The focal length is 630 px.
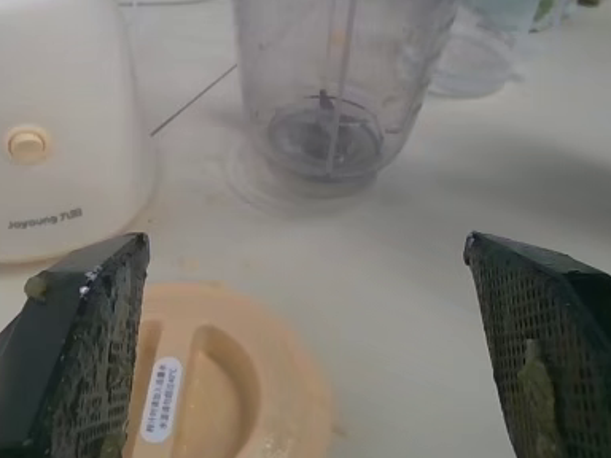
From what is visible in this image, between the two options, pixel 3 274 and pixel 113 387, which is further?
pixel 3 274

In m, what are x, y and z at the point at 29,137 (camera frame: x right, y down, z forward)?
(-0.129, -0.043, 0.282)

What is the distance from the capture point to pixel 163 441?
0.790 feet

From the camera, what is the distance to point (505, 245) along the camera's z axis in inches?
3.59

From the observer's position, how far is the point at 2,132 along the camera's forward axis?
0.276 metres

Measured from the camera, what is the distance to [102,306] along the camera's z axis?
0.243ft

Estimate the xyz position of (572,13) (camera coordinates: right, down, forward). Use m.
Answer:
(0.250, -0.204, 0.605)

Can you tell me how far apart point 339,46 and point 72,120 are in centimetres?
13.4

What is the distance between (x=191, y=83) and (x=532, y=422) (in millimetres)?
424

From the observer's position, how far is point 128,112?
0.327 meters

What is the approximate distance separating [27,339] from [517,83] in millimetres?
495

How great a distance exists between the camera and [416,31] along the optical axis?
0.316 meters

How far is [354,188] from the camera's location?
1.270ft

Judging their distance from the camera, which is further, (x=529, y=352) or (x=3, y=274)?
(x=3, y=274)

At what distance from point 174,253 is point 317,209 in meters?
0.092

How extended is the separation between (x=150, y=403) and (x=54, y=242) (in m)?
0.115

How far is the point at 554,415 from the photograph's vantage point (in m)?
0.076

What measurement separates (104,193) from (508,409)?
0.275 m

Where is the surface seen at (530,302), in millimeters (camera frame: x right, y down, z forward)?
(28, 9, 83)

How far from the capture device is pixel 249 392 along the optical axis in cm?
26.8
